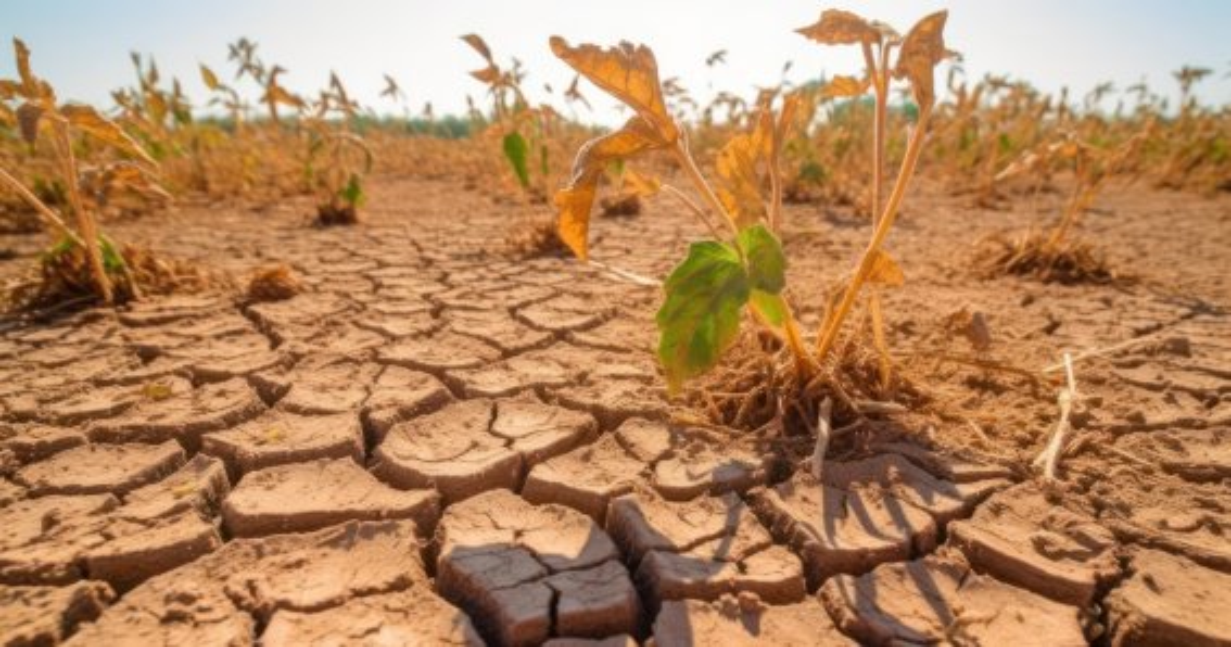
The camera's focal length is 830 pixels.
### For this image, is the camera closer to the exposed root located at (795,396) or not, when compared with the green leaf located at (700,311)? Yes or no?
No.

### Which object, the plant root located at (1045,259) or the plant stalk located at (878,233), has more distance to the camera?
plant root

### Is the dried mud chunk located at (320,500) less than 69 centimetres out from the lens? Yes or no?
Yes.

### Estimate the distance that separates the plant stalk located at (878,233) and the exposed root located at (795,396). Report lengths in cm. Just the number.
12.5

